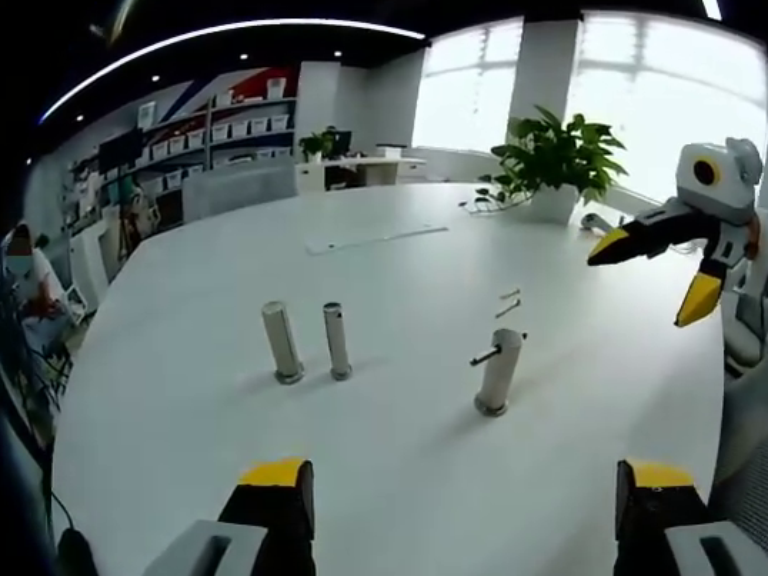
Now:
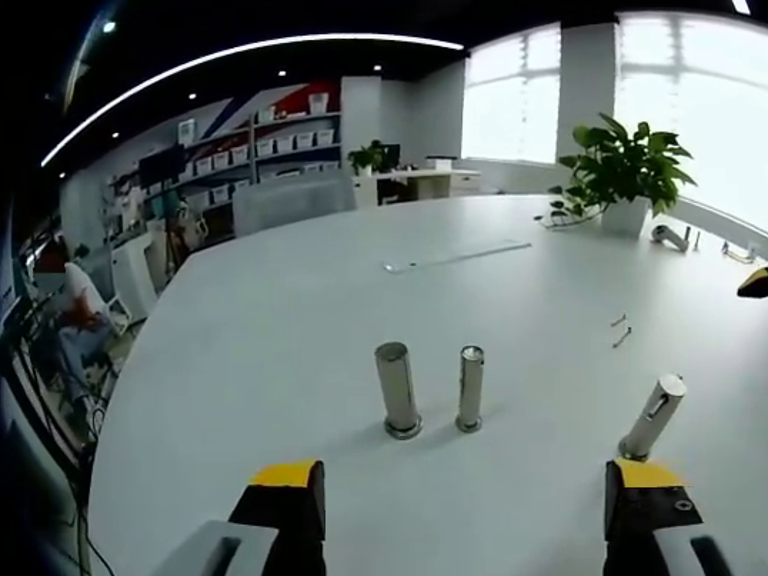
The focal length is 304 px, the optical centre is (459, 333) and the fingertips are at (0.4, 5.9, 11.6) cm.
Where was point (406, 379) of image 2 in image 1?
[286, 331]
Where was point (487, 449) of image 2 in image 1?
[355, 394]
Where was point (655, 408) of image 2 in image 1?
[483, 355]
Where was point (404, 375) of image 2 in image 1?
[283, 327]
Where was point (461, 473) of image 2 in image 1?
[327, 413]
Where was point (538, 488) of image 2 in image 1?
[393, 426]
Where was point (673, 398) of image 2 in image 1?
[507, 348]
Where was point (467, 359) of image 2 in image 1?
[328, 312]
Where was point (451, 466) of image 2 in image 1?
[321, 407]
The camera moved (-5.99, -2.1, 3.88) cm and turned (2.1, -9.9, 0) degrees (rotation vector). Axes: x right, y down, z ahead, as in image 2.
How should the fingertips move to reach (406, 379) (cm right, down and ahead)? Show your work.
Match in image 1: (286, 331)
Lens distortion: too large to triangulate
Depth by eye: about 17.4 cm
Right of the camera = (x - centre x) * depth / focal length = (406 - 459) * 17.4 / 304 = -3.0 cm
Down from the camera = (y - centre y) * depth / focal length = (379 - 333) * 17.4 / 304 = 2.6 cm
Offset = (right, down, depth) - fingertips = (-3.0, 2.6, 17.4) - (0.4, 5.9, 11.6) = (-3.4, -3.3, 5.8) cm
Would closing now pinch that exact spot? no
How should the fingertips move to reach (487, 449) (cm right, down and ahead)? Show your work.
Match in image 1: (355, 394)
Lens distortion: too large to triangulate
Depth by eye: about 18.6 cm
Right of the camera: about 1.8 cm
Down from the camera: about 7.5 cm
Offset = (right, down, depth) - fingertips = (1.8, 7.5, 18.6) - (0.4, 5.9, 11.6) = (1.4, 1.6, 7.0) cm
Would closing now pinch that exact spot? no
